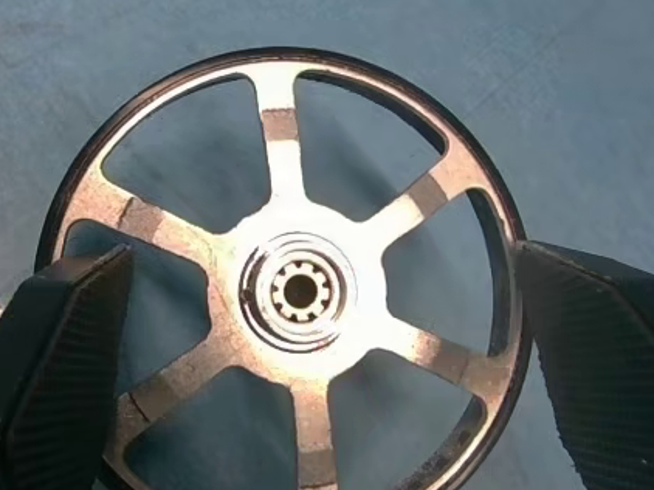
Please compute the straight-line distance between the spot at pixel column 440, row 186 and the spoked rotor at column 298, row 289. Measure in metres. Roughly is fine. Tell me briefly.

The distance is about 0.03 m.

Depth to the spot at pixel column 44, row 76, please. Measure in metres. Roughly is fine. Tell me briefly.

Roughly 0.12 m.

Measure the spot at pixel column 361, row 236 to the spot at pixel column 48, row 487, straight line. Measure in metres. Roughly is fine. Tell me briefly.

Roughly 0.06 m in a straight line.

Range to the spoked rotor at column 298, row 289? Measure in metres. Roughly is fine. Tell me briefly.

It's 0.10 m away.

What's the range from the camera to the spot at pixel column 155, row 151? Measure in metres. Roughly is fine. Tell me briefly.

Close to 0.13 m.

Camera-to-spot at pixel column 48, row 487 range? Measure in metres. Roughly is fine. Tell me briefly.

About 0.07 m.

